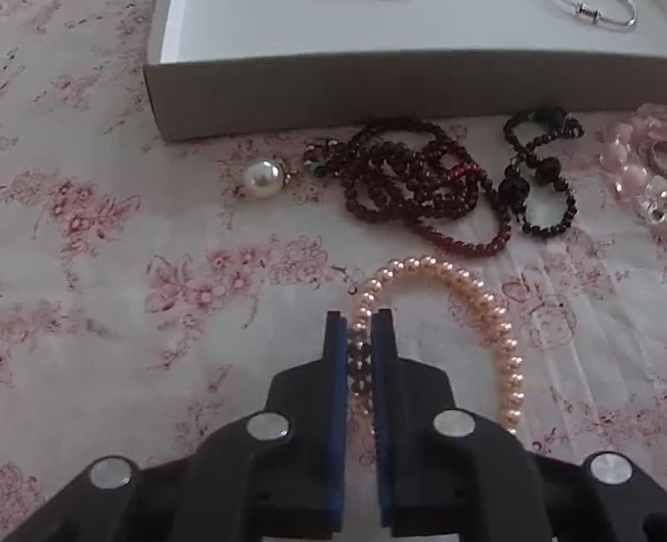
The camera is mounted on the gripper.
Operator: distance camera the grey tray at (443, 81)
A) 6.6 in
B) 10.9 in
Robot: A
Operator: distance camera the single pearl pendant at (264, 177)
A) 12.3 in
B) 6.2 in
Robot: B
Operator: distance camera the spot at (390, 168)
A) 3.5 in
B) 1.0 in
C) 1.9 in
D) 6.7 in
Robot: D
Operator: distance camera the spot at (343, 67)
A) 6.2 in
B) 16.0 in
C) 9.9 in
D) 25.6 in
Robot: A
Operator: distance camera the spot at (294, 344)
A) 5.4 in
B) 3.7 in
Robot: A
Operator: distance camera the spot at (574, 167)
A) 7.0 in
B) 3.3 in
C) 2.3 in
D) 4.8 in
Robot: A
